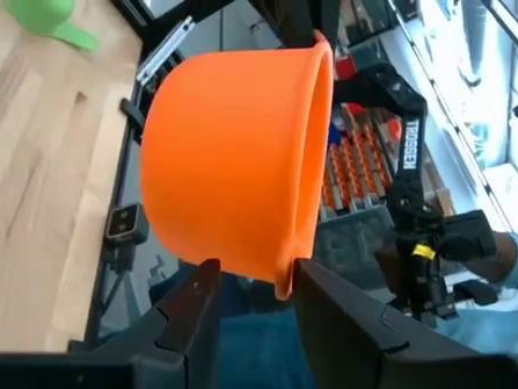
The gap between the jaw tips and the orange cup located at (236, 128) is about 4.3 centimetres.
